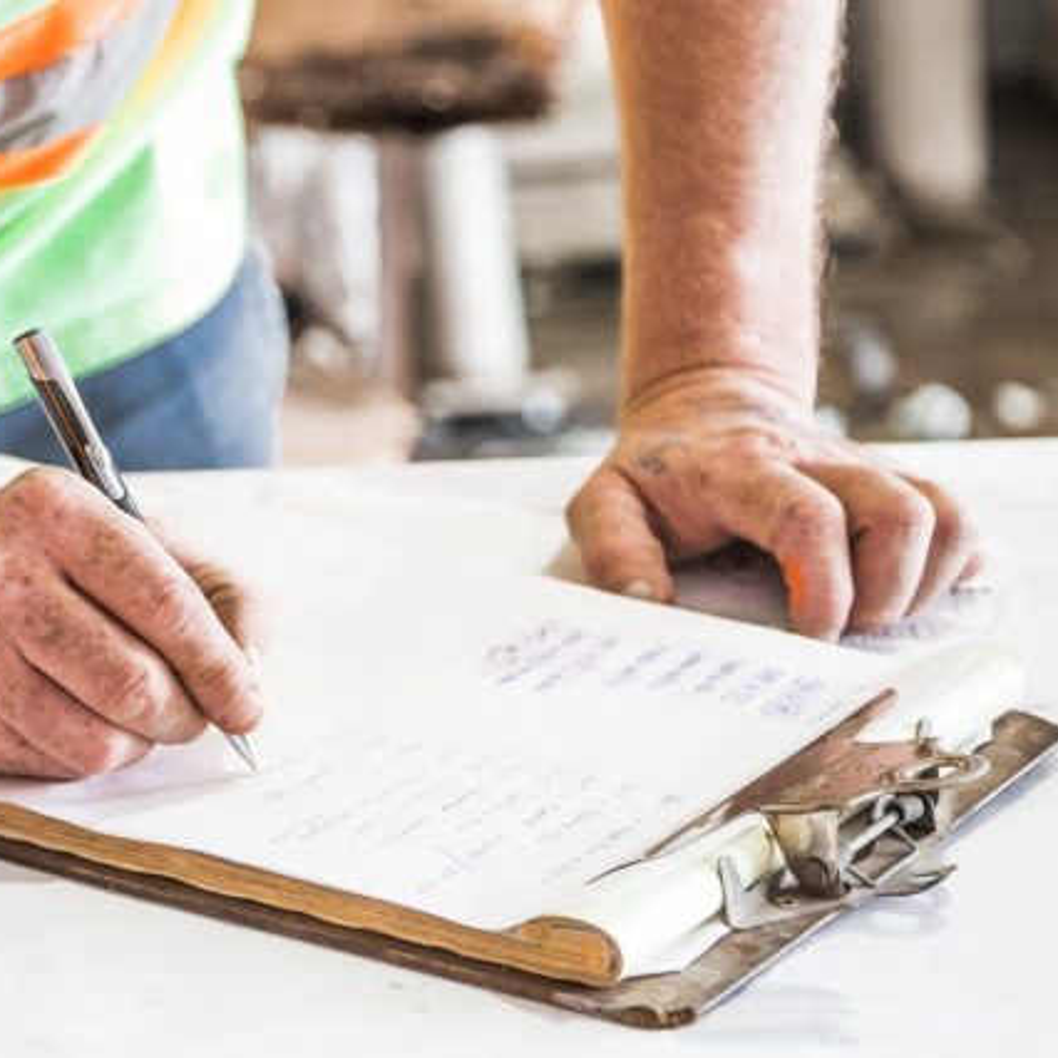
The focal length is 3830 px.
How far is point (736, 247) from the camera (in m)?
1.212
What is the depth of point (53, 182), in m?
1.297
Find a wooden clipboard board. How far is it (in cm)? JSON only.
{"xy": [510, 982], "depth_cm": 88.5}
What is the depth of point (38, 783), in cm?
97.6
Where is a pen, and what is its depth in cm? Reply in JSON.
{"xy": [88, 445], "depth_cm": 103.2}
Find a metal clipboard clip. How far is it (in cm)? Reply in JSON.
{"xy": [845, 815], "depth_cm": 92.1}
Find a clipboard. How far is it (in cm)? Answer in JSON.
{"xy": [771, 917], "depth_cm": 90.2}
